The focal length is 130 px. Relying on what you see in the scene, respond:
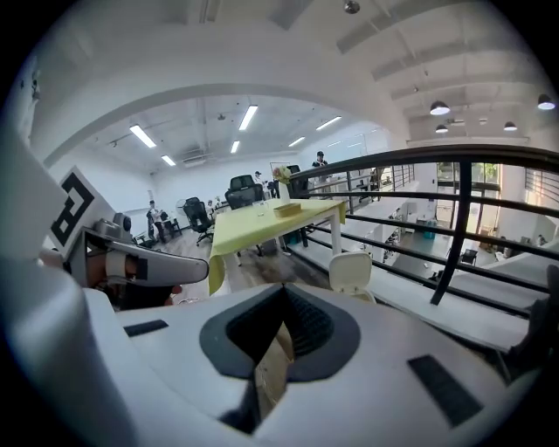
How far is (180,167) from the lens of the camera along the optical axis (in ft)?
15.127

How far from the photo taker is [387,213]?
2599mm

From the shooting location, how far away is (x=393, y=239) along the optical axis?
3.603 meters

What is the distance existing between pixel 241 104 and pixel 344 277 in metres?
4.589

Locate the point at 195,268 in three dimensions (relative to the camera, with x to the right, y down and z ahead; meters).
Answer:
(-0.095, 0.053, 0.123)

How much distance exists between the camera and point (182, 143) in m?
3.818

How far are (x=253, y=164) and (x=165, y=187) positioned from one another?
4.045 m

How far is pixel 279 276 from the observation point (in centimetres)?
137.8

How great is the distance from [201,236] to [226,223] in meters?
3.124

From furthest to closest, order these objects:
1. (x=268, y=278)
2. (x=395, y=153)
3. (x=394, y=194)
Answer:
(x=268, y=278) > (x=394, y=194) > (x=395, y=153)

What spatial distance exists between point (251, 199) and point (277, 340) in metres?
1.552

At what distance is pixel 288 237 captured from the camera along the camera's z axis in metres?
1.872

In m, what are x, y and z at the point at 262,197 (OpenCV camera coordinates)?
(-0.284, -0.307, 1.804)

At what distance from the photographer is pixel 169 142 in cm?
335.8

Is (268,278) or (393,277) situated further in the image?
(268,278)

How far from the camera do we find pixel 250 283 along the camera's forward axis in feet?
4.435

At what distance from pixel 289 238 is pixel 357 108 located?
10.063 feet

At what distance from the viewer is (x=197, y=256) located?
2367mm

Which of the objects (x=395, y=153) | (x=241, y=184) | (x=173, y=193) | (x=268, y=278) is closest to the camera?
(x=395, y=153)

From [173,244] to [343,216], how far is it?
4.953m

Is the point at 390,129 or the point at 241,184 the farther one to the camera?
the point at 390,129

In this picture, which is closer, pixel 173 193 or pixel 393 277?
pixel 393 277

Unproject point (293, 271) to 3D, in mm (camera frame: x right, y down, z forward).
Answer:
(115, 578, 1413)
